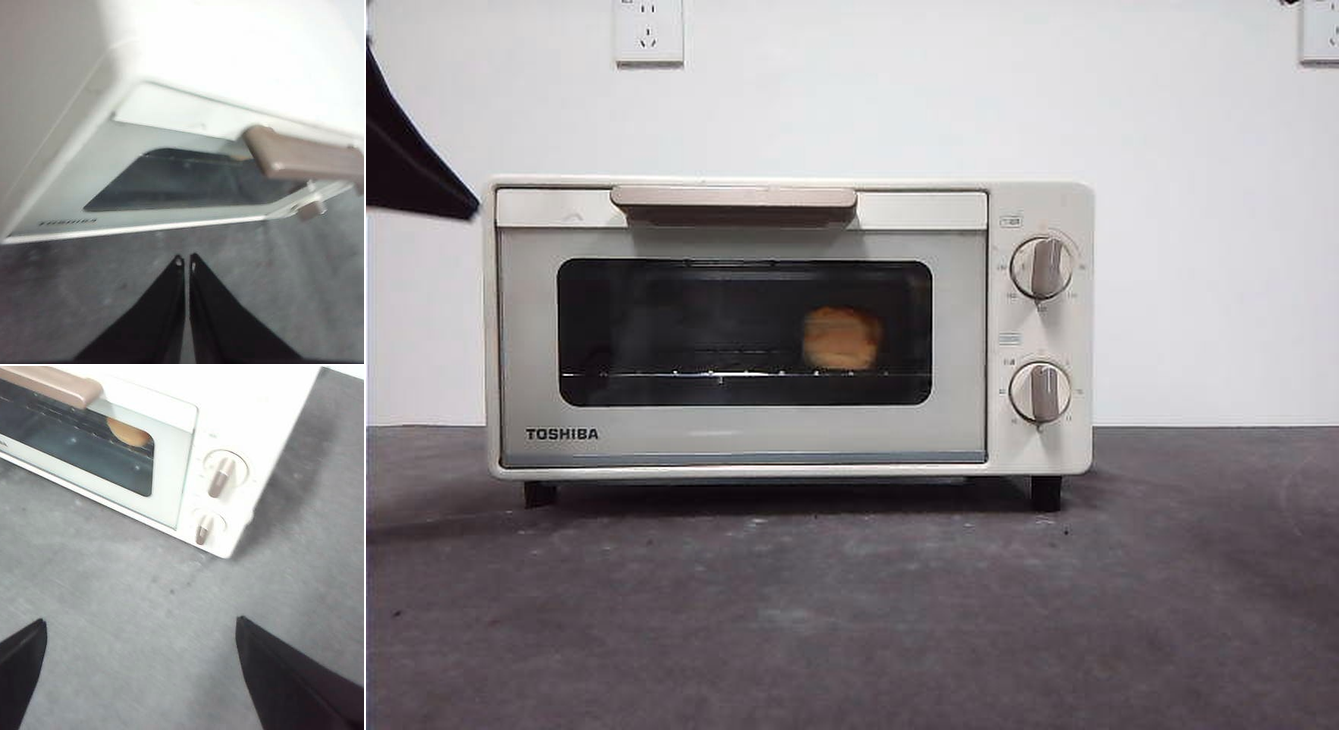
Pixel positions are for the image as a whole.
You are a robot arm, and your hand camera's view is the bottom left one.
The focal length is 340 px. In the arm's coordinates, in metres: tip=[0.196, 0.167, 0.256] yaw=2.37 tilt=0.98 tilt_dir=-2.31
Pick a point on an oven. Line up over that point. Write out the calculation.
Oven: pixel (249, 411)
Going straight down, the gripper lands at: (151, 725)
Gap right in the picture: about 0.071 m
Gap up in the picture: about 0.165 m
Picture right, in the arm's axes = (cos(yaw), sin(yaw)) = (cos(2.37), sin(2.37)) = (-0.717, 0.697)
Picture up, in the arm's axes = (-sin(yaw), cos(yaw)) = (-0.697, -0.717)
Move = gap right * picture right + gap up * picture up = 0.071 * (-0.717, 0.697) + 0.165 * (-0.697, -0.717) = (-0.166, -0.069) m
Goal = tip + move = (0.196, 0.167) + (-0.166, -0.069) = (0.030, 0.098) m
Distance to move = sqrt((-0.166)^2 + (-0.069)^2) = 0.180 m
Lined up before the move (within 0.02 m)? 0.180 >= 0.02, so no
